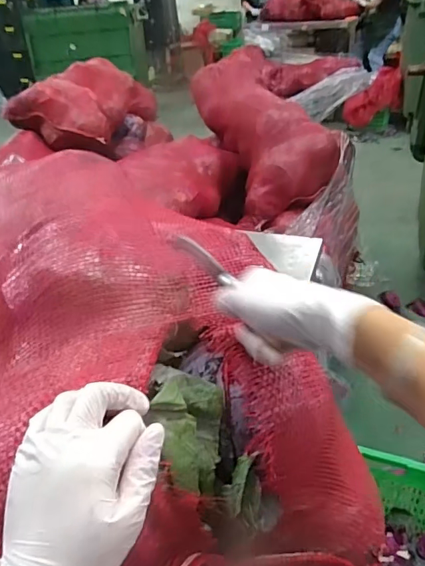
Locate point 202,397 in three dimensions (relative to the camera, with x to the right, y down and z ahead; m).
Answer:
(-0.008, 0.094, 0.372)

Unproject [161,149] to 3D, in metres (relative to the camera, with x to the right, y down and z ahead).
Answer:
(-0.188, -0.492, 1.682)

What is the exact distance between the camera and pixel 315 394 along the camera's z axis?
415mm

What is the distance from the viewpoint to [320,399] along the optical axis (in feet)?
1.36

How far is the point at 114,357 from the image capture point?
14.36 inches

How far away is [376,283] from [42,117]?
1.63 meters

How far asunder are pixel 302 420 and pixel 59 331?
22.3 centimetres

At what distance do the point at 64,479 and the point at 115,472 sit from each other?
28mm

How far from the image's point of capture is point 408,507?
1.19 meters

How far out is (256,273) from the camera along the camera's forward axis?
0.39 meters

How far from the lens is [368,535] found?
451 mm

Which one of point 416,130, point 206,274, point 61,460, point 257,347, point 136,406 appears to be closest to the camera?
point 61,460

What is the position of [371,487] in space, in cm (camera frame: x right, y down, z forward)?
(17.0, 21.9, 48.3)

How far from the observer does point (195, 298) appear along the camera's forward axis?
434 millimetres

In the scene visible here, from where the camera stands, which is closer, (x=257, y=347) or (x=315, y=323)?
(x=315, y=323)

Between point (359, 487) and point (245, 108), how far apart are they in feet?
4.79

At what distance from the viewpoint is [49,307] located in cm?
39.5

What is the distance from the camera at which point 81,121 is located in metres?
1.81

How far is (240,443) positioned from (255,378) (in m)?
0.06

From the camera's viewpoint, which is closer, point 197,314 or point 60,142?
point 197,314

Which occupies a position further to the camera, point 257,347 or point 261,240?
point 261,240

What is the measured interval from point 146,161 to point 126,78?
0.61 m

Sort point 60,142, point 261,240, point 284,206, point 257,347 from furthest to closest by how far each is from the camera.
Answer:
point 60,142 → point 284,206 → point 261,240 → point 257,347
